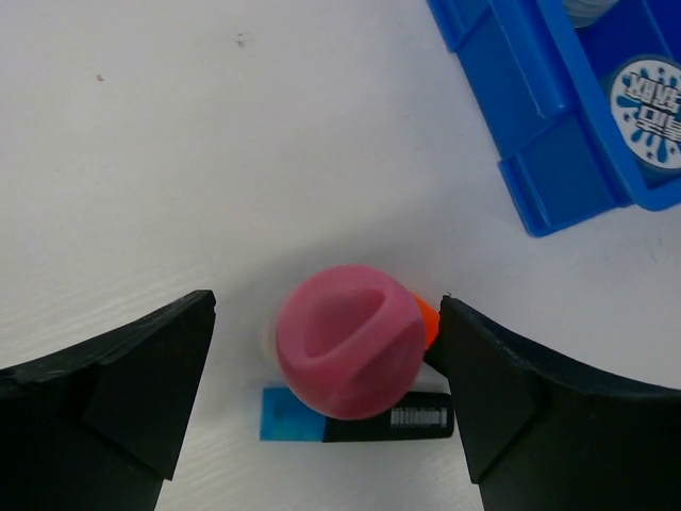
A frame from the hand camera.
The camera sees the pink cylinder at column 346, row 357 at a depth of 100 millimeters.
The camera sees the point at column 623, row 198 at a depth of 196 millimeters.
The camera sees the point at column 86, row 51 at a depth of 233 millimeters.
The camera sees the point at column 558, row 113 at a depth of 205 millimeters.
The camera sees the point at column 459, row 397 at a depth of 124 millimeters.
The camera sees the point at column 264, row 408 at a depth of 209 millimeters.
